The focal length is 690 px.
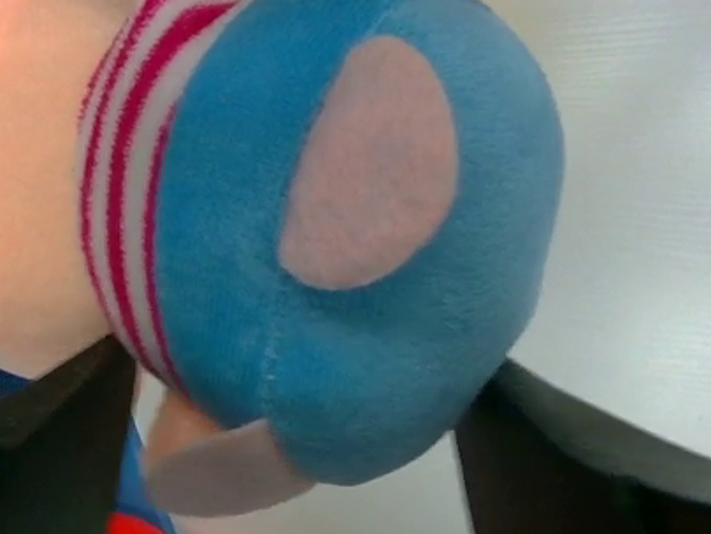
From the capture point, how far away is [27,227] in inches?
4.89

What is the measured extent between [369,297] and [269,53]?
0.036 m

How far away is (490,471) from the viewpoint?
11.9 centimetres

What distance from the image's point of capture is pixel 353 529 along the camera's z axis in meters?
0.493

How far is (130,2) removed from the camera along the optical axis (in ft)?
0.420

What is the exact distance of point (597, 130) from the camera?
0.457 m

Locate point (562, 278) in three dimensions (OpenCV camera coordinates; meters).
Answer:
(0.132, 0.007, 0.458)

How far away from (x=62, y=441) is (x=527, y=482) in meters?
0.069

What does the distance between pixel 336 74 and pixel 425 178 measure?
0.71 inches

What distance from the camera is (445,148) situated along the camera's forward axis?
0.087 meters

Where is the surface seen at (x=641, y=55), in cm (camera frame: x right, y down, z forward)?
(18.0, -13.4, 45.2)

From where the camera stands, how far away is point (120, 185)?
0.105 m

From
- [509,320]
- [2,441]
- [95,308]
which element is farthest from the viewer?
[95,308]

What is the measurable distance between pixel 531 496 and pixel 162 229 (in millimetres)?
65

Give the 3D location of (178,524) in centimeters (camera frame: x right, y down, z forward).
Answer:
(-14.3, 20.7, 53.9)

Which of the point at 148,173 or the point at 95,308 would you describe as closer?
the point at 148,173

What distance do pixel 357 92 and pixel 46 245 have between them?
0.073 meters

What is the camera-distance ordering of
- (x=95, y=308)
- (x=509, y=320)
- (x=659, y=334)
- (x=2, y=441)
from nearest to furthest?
(x=2, y=441) → (x=509, y=320) → (x=95, y=308) → (x=659, y=334)

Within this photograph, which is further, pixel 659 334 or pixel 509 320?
pixel 659 334

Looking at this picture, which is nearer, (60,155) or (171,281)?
(171,281)

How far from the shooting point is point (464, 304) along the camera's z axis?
95 mm

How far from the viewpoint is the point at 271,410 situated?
0.325ft
